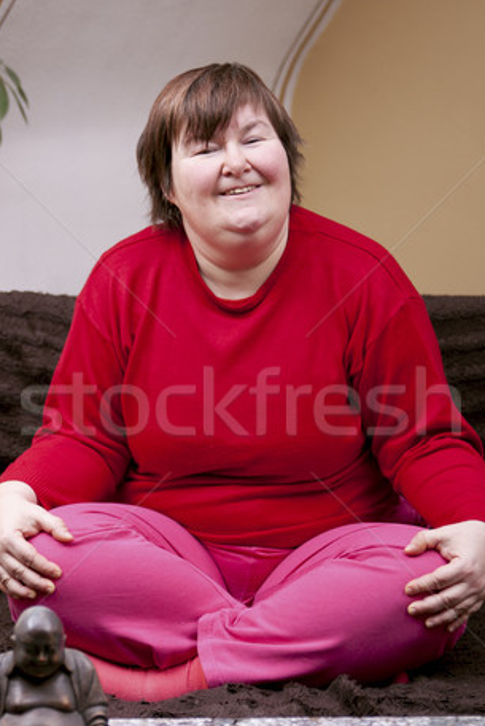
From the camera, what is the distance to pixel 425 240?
313 centimetres

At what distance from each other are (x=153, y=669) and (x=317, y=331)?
1.56ft

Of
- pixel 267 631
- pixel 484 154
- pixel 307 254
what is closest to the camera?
pixel 267 631

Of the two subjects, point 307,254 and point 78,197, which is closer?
point 307,254

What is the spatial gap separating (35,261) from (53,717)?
7.46ft

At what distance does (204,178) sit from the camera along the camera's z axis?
1.40 m

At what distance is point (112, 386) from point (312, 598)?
1.39 feet

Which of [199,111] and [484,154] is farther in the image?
[484,154]

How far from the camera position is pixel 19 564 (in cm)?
130

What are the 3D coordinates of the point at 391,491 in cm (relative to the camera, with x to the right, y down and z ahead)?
(21, 18, 153)

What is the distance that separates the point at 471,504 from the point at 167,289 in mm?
496

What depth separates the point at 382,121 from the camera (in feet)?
10.5

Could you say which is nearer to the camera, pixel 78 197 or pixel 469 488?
pixel 469 488

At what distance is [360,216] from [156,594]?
2.13 m

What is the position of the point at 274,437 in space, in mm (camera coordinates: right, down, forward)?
(41, 96, 1420)

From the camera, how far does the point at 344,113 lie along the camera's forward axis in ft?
10.7

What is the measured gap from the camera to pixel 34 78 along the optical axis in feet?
9.43

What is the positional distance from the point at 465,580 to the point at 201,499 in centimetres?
38

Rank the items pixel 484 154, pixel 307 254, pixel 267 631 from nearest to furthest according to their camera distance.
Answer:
pixel 267 631 < pixel 307 254 < pixel 484 154

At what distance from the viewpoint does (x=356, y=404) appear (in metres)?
1.46

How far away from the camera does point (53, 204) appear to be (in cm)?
304

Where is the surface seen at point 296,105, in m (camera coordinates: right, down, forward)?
(0.16, -0.78, 3.37)

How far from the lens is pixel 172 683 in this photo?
4.20 ft
